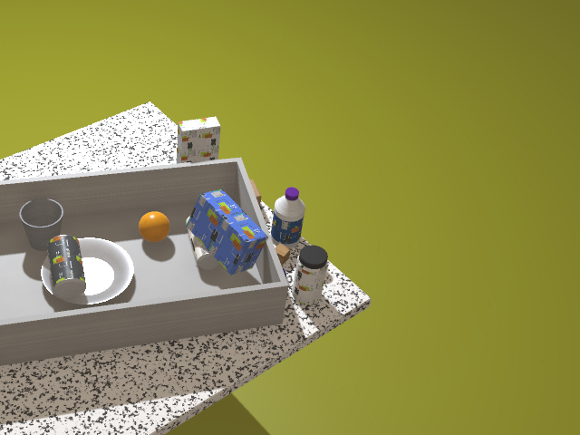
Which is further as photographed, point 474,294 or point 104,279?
point 474,294

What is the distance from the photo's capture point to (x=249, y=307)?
188.2 centimetres

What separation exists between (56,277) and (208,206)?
1.130 ft

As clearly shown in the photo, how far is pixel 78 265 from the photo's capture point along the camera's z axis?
1.894m

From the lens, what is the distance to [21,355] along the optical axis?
1791 millimetres

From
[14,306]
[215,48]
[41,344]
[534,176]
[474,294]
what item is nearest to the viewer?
[41,344]

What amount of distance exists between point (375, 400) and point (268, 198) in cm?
91.7

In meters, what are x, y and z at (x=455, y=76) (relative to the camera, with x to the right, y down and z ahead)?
(0.724, -0.617, 4.083)

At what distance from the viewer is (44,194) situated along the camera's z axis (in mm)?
2036

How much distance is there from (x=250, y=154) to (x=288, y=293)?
5.206 feet

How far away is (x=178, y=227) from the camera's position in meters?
2.116

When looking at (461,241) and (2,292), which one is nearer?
(2,292)

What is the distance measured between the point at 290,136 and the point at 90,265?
175.8 centimetres

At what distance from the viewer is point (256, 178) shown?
11.302 feet

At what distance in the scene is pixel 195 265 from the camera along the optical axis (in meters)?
2.039

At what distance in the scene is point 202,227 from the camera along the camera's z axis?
1.994 metres

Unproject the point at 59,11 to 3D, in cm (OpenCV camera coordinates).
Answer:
(-101.4, -90.7, 410.2)

